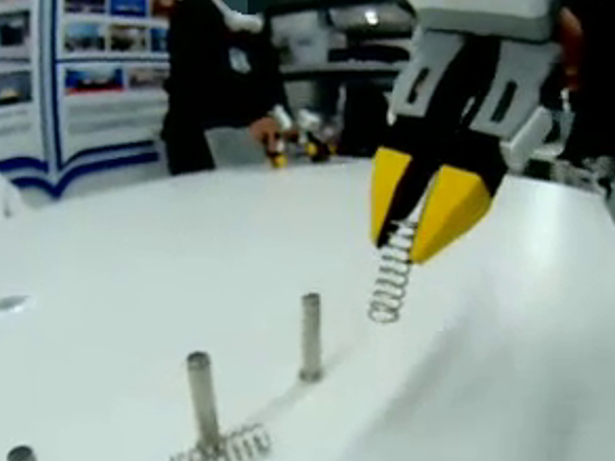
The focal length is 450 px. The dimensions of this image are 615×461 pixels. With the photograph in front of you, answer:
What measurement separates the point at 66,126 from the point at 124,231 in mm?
1756

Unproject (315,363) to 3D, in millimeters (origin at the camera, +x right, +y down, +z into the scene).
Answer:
(6, 84, 273)

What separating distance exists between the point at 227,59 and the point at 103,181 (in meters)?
1.171

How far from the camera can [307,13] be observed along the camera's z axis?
3.030 metres

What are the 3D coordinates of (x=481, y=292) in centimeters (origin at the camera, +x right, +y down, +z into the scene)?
(18.0, 5.8, 43.1)

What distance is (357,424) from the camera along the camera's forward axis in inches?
9.11

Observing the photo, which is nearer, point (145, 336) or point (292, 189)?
point (145, 336)

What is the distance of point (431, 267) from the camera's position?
1.638 feet

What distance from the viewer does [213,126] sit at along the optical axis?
1.535m

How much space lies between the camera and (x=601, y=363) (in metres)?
0.291

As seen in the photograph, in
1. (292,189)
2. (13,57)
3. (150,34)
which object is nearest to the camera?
(292,189)

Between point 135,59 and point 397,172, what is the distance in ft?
8.305

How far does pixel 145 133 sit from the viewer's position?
8.128 feet

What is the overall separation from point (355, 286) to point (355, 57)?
7.998 ft

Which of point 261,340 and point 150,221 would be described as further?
point 150,221

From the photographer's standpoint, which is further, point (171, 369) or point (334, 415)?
point (171, 369)

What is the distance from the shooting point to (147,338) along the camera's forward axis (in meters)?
0.325

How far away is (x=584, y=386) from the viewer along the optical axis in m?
0.261

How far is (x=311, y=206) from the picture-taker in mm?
833

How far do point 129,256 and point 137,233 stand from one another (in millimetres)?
122

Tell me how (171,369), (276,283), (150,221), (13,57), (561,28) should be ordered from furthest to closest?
(13,57)
(150,221)
(276,283)
(171,369)
(561,28)

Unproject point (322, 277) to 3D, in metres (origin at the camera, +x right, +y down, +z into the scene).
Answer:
(0.015, 0.049, 0.461)

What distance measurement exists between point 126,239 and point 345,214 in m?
0.358
